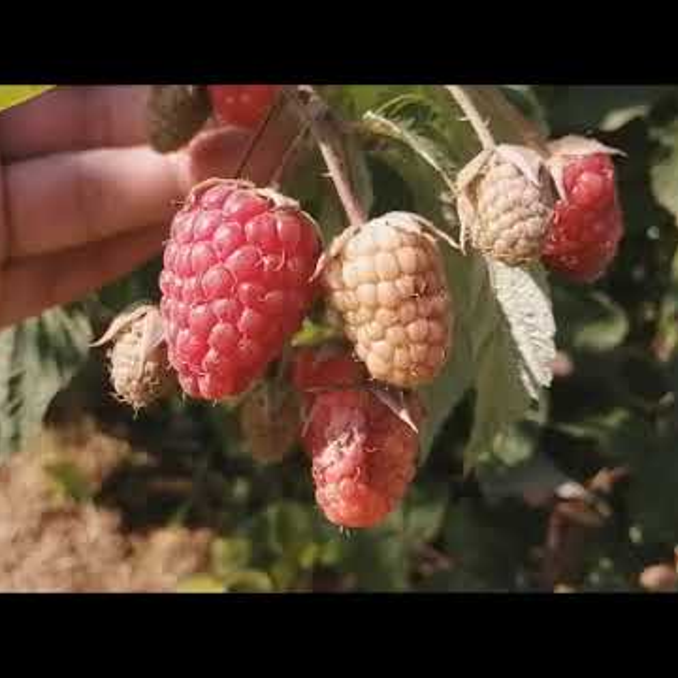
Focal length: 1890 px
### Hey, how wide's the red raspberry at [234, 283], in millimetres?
Best guess: 22 mm.

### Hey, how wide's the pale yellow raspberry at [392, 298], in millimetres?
Best guess: 17 mm.

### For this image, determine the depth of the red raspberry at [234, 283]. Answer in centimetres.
Maybe 28.1 cm.

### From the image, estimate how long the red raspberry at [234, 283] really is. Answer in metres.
It's 0.032 m long.

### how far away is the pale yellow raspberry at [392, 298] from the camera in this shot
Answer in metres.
Maybe 0.276 m.

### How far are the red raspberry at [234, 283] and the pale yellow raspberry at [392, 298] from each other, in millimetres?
24 mm or so.

